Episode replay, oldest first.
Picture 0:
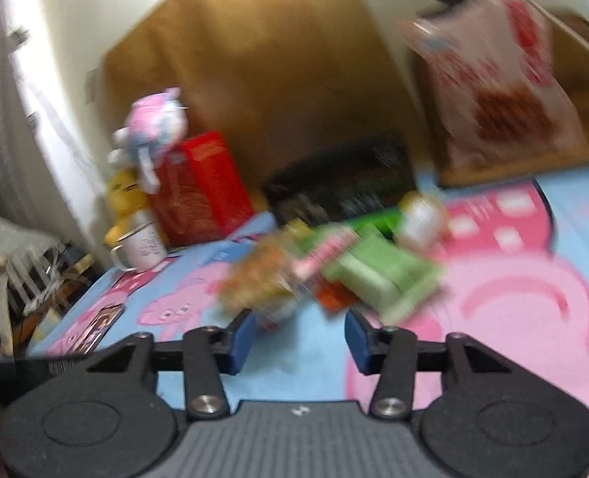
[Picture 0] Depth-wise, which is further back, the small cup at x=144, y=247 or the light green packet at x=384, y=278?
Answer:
The small cup.
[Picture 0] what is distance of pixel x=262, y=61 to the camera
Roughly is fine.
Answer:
0.47 m.
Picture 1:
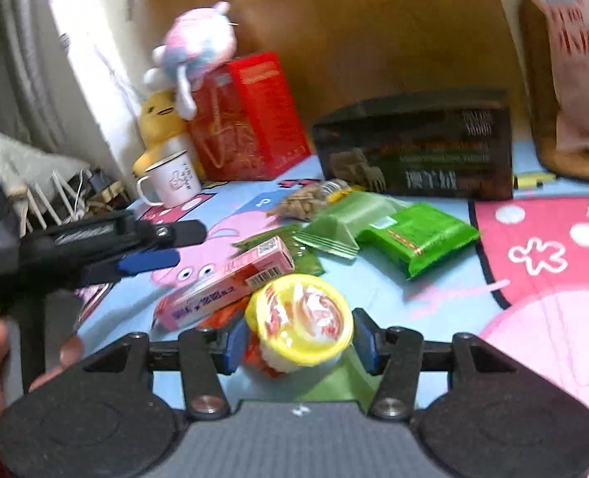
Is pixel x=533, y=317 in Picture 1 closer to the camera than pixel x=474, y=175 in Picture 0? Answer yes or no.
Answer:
Yes.
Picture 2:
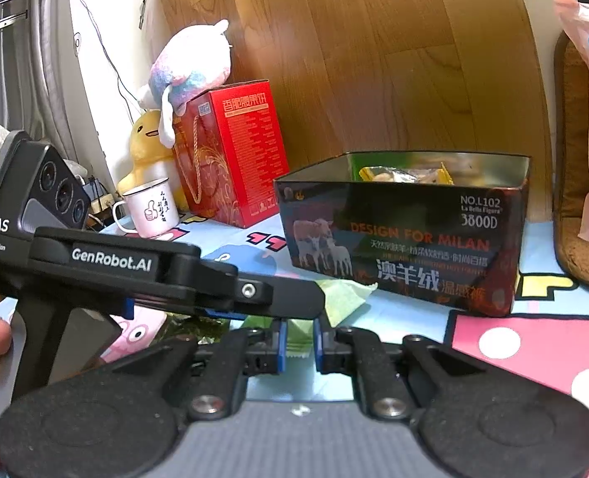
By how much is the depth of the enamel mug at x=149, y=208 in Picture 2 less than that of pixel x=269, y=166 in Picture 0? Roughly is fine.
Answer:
0.13 m.
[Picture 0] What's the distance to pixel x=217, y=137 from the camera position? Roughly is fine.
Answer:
0.55 m.
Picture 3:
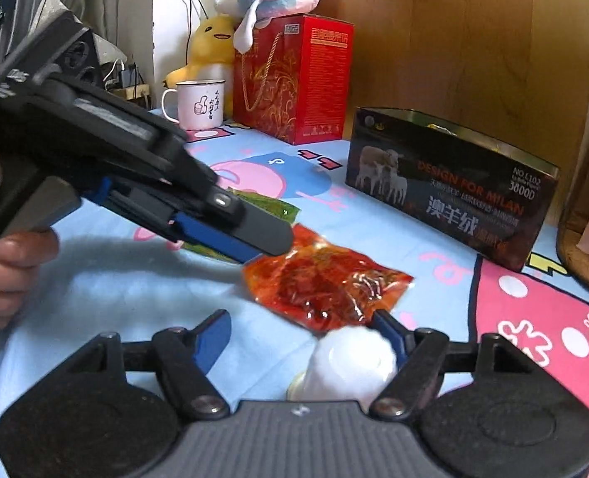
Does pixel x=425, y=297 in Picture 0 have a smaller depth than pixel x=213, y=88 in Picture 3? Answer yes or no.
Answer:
Yes.
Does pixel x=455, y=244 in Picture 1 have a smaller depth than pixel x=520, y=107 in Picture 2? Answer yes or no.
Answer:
Yes.
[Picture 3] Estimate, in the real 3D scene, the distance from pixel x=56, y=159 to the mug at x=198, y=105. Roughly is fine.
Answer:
0.40 m.
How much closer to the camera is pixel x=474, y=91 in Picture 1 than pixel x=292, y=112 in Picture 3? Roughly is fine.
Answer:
0.15 m.
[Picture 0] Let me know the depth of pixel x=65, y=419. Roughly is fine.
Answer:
0.04 m.
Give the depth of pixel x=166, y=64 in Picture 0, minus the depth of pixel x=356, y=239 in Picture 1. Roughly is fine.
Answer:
0.33 m.
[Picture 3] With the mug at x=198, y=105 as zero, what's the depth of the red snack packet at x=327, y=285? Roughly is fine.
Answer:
-0.29 m.
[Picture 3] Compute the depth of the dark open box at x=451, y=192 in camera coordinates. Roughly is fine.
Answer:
0.23 m.
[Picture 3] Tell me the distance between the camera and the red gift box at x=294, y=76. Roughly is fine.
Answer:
0.38 m.
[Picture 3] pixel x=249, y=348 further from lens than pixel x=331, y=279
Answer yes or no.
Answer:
No.
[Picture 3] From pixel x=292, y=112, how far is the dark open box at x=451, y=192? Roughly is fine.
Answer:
0.26 m.
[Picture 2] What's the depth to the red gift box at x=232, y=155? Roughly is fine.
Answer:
0.38 m.
